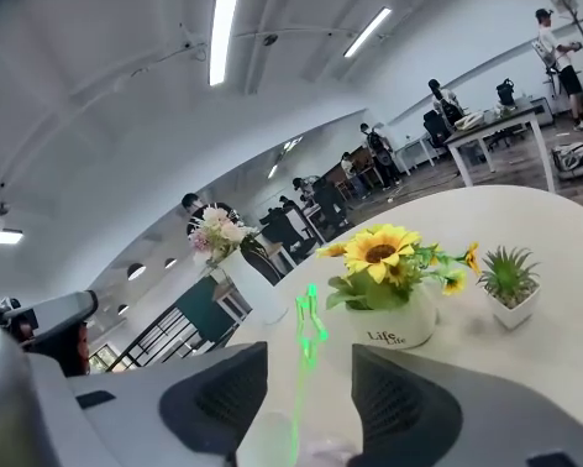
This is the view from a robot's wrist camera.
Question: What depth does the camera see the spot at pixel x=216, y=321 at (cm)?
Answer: 250.5 cm

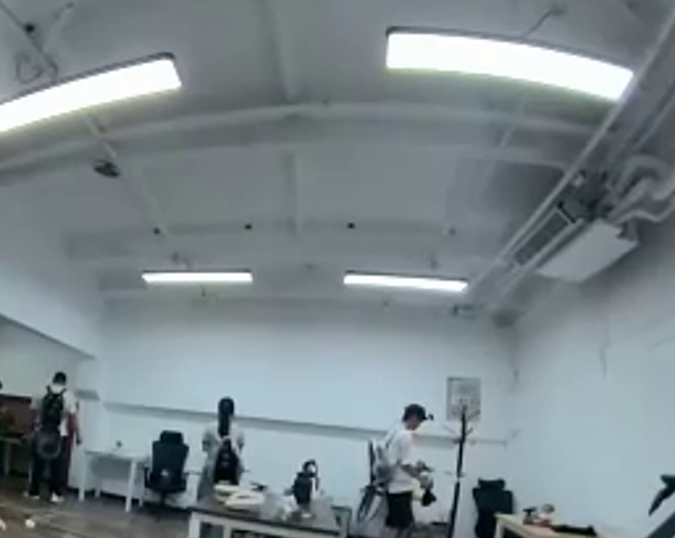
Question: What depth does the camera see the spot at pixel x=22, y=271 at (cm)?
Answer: 309.2 cm

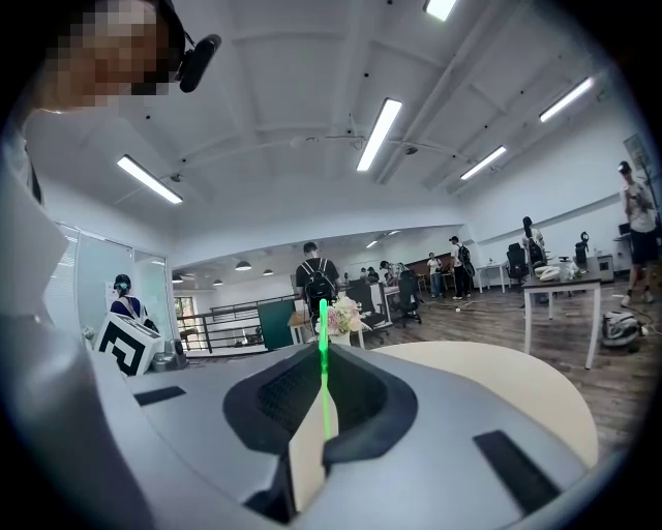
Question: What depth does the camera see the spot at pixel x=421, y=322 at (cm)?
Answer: 261.6 cm

